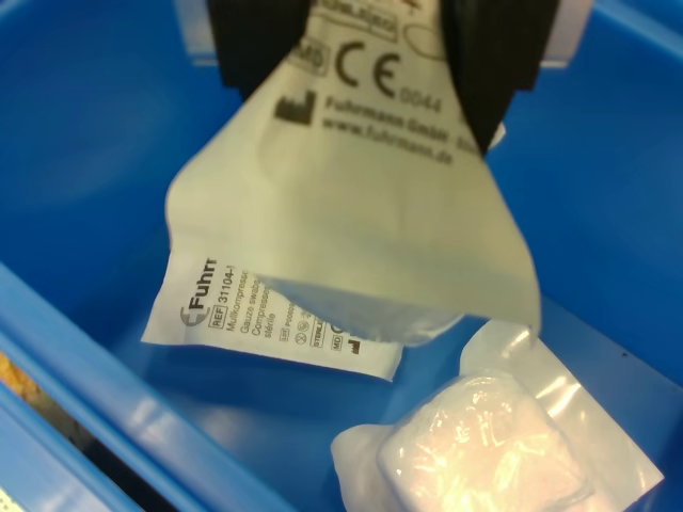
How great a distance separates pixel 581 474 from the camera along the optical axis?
0.187 metres

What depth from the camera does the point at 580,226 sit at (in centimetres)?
21.4

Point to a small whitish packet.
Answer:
(363, 203)

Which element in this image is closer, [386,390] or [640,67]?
[640,67]

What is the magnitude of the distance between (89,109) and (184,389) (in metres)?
0.095

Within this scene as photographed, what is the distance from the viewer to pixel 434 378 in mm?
227

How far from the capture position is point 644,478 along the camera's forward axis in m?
0.200

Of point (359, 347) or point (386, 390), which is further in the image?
point (386, 390)

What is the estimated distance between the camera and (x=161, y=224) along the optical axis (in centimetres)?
24.9

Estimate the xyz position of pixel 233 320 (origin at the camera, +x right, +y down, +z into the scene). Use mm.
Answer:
(-34, 20, 199)

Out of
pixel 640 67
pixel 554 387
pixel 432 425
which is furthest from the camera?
pixel 554 387

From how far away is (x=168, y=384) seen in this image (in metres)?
0.224

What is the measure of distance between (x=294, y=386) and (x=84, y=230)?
0.086 m

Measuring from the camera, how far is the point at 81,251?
0.727 feet

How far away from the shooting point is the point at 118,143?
20.8cm

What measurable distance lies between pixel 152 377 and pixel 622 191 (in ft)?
0.529

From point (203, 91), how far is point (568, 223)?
0.130 m

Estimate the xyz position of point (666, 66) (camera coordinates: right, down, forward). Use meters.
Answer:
(0.076, -0.045, 0.157)
